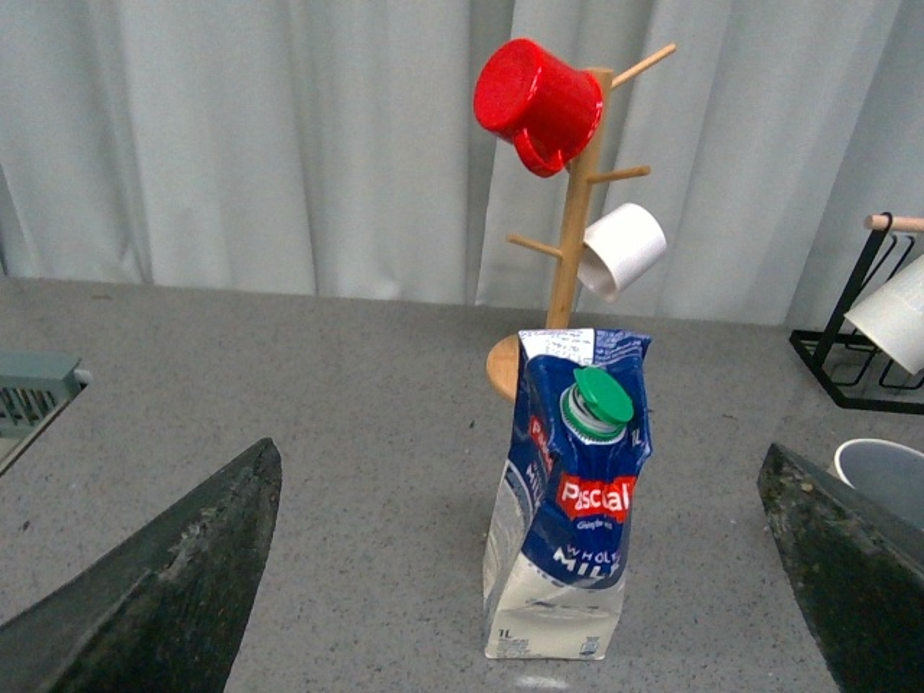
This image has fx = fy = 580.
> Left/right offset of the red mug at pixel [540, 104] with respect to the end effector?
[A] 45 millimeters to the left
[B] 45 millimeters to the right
[B] 45 millimeters to the right
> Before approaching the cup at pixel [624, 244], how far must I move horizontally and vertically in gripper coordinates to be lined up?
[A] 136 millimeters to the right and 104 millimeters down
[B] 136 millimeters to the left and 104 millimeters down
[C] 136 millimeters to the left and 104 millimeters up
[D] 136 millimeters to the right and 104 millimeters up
[A] 136 millimeters to the right and 104 millimeters down
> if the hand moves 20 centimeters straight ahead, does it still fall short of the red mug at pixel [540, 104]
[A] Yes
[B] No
[A] Yes
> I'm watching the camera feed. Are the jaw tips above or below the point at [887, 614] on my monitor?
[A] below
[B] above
[B] above
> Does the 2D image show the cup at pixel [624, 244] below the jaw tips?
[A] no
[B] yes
[A] no
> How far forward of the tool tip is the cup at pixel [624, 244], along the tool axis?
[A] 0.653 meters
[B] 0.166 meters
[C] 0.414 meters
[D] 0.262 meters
[C] 0.414 meters
